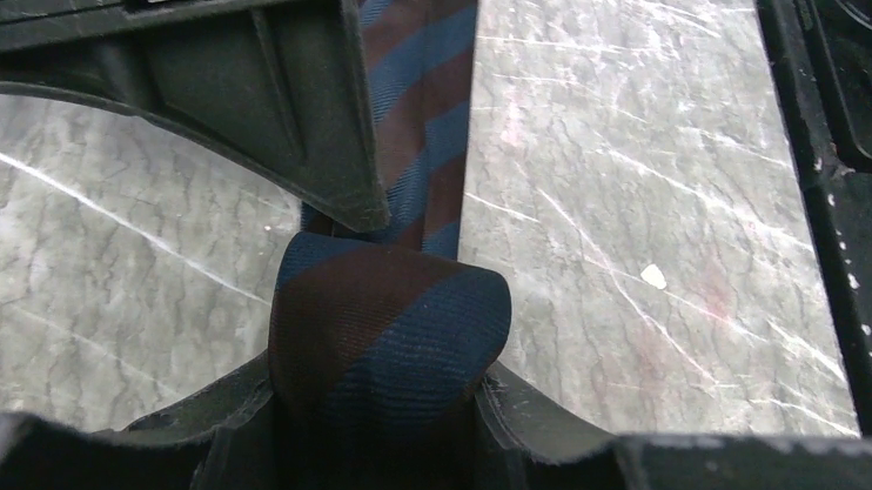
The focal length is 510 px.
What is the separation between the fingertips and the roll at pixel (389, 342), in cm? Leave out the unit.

4.5

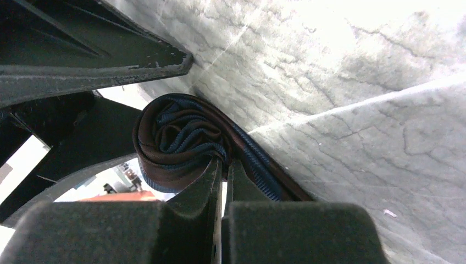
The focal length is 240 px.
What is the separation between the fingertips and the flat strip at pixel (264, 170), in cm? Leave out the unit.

3.1

